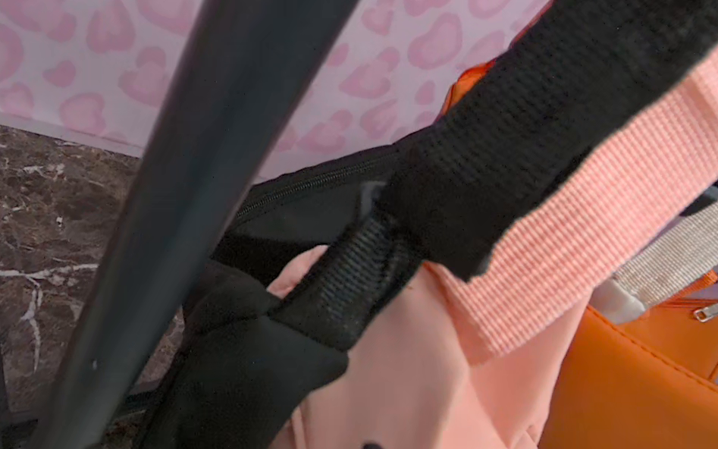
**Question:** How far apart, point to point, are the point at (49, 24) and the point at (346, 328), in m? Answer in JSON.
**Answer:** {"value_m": 0.515}

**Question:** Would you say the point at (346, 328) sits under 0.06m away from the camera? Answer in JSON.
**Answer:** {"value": false}

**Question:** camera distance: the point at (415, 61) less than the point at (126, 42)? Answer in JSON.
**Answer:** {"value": false}

